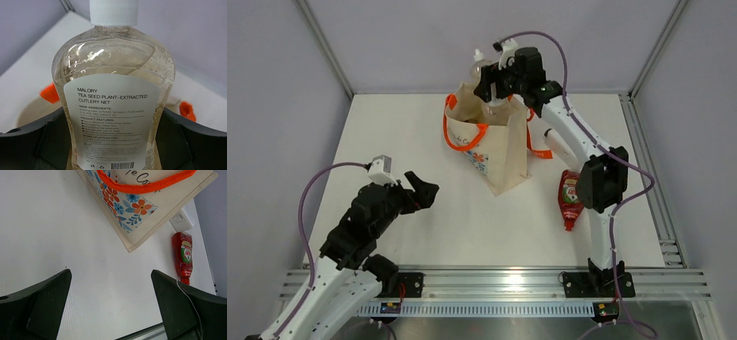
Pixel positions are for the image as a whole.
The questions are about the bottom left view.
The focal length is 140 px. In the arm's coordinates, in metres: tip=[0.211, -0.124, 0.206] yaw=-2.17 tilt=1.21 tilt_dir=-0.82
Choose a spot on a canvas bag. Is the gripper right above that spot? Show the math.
Canvas bag: pixel (149, 208)
Going straight down, the gripper lands at: (67, 284)
Offset right in the image ≈ 0.123 m
Offset up in the image ≈ 0.160 m
Image right, in the arm's axes = (cos(yaw), sin(yaw)) = (cos(-2.17), sin(-2.17)) = (-0.564, -0.826)
Image up, in the arm's axes = (-sin(yaw), cos(yaw)) = (0.826, -0.564)
Move = offset right * image right + offset up * image up = 0.123 * (-0.564, -0.826) + 0.160 * (0.826, -0.564) = (0.063, -0.192) m
Target = tip + move = (0.211, -0.124) + (0.063, -0.192) = (0.274, -0.316) m
Distance to move = sqrt(0.063^2 + (-0.192)^2) = 0.202 m
Lined up (within 0.02 m)? 0.202 >= 0.02, so no
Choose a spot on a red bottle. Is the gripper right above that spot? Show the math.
Red bottle: pixel (184, 256)
Going straight down, the gripper lands at: (67, 284)
Offset right in the image ≈ 0.402 m
Offset up in the image ≈ 0.121 m
Image right, in the arm's axes = (cos(yaw), sin(yaw)) = (cos(-2.17), sin(-2.17)) = (-0.564, -0.826)
Image up, in the arm's axes = (-sin(yaw), cos(yaw)) = (0.826, -0.564)
Move = offset right * image right + offset up * image up = 0.402 * (-0.564, -0.826) + 0.121 * (0.826, -0.564) = (-0.127, -0.400) m
Target = tip + move = (0.211, -0.124) + (-0.127, -0.400) = (0.084, -0.524) m
Distance to move = sqrt((-0.127)^2 + (-0.400)^2) = 0.420 m
Lined up (within 0.02 m)? 0.420 >= 0.02, so no
